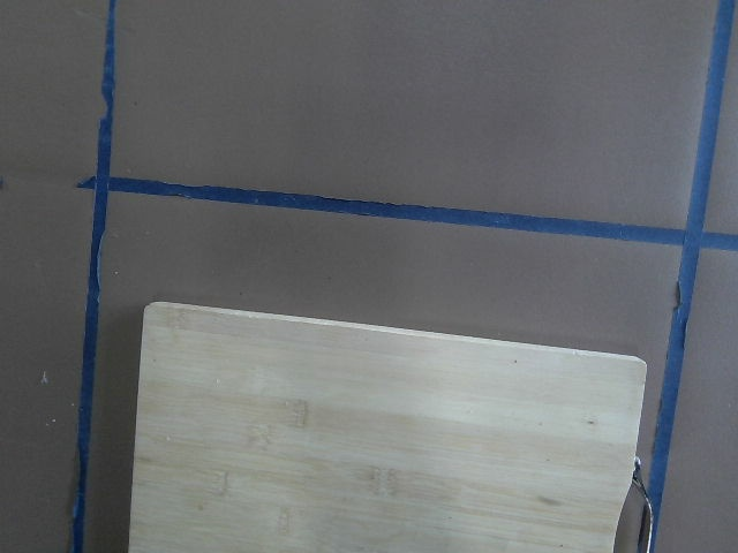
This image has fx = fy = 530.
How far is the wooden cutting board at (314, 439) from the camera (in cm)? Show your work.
True size: about 33.1 cm
Edge pixels: (138, 426), (632, 464)
Size in pixels = sqrt((632 - 138)^2 + (464 - 426)^2) = 495 px
Distance from the camera = focal length * true size / size in pixels = 530 * 33.1 / 495 = 35.4 cm
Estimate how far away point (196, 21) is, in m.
0.368
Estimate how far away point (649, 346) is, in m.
0.348
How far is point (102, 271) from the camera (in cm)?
38.4
